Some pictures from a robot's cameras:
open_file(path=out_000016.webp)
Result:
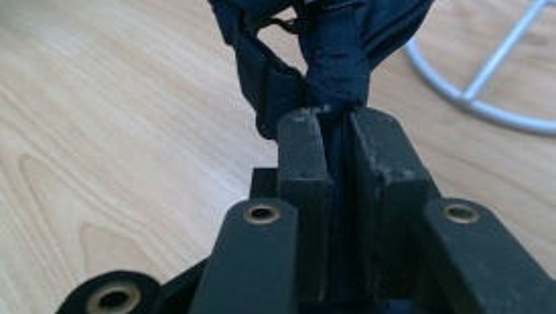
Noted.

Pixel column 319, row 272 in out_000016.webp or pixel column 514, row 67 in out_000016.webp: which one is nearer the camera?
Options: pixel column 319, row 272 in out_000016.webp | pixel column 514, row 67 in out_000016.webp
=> pixel column 319, row 272 in out_000016.webp
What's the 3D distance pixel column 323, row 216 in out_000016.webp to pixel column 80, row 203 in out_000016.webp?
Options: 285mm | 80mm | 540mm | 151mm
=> 151mm
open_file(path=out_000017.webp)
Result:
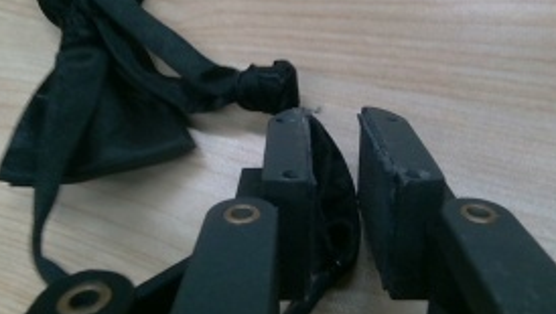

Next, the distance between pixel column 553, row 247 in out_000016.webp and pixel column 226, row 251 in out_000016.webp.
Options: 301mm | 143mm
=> 143mm
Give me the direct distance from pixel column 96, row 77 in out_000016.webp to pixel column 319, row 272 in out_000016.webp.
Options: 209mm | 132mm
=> 209mm
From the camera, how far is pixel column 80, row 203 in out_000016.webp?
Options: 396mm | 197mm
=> 197mm
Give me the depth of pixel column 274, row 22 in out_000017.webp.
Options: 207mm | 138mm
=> 138mm
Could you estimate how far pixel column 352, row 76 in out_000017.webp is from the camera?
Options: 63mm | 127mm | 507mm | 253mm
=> 127mm
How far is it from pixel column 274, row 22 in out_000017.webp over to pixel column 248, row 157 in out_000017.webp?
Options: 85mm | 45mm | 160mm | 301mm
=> 45mm
